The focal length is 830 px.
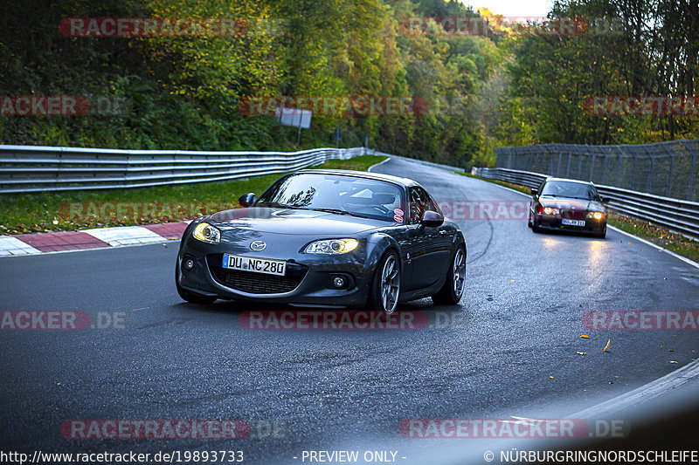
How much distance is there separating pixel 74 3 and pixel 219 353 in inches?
913

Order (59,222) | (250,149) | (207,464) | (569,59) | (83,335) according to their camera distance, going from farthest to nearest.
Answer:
(569,59), (250,149), (59,222), (83,335), (207,464)

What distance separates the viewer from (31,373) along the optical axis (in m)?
5.06

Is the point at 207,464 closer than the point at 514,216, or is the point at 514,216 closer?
the point at 207,464

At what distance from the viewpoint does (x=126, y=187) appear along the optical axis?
62.8ft

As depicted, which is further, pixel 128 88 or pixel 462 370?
pixel 128 88

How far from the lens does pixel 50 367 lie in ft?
17.2

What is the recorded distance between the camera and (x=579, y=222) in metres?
20.9

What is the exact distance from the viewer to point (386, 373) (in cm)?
572

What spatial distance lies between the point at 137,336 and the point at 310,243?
1730mm

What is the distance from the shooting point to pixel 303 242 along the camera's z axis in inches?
288

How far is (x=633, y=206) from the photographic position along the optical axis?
2762 cm

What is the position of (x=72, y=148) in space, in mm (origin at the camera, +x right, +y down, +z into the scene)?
(-5623, -1706, 16922)

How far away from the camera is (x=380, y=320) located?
25.6 feet

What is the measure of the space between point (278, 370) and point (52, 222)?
9.80 m

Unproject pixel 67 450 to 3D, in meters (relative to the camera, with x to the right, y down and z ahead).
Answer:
(-1.27, 0.98, 3.74)

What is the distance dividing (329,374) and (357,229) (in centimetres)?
231

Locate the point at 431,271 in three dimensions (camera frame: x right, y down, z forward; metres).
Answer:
(0.87, 0.42, 8.89)

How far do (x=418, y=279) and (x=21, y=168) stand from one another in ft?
32.1

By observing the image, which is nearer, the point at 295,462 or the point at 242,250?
the point at 295,462

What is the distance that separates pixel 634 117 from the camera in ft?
134

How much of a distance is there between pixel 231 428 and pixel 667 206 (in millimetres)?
21047

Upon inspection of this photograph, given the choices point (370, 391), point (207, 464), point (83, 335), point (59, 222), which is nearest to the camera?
point (207, 464)
